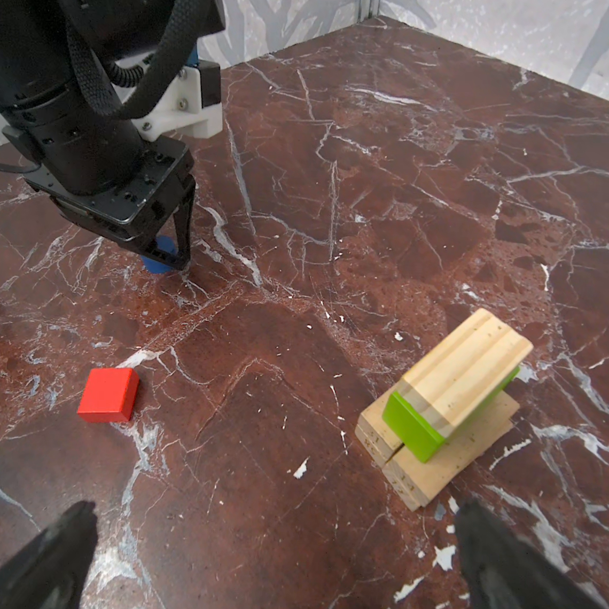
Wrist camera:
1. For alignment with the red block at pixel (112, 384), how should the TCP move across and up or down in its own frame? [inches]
4.1 in to the left / 2.4 in down.
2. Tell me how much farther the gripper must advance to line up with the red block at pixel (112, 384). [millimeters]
135 mm.
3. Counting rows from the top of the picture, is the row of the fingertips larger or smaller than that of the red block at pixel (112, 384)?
Larger.
